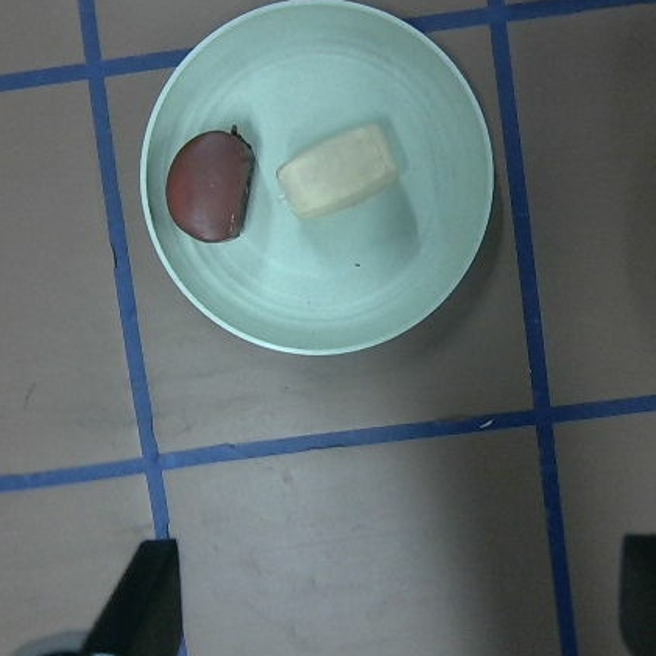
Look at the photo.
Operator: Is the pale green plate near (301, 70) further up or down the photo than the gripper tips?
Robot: up
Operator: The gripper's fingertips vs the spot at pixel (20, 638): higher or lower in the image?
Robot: higher
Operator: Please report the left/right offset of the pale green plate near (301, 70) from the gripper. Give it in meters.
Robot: 0.035 meters left
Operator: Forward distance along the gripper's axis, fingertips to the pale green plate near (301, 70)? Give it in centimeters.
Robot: 28.2 centimeters
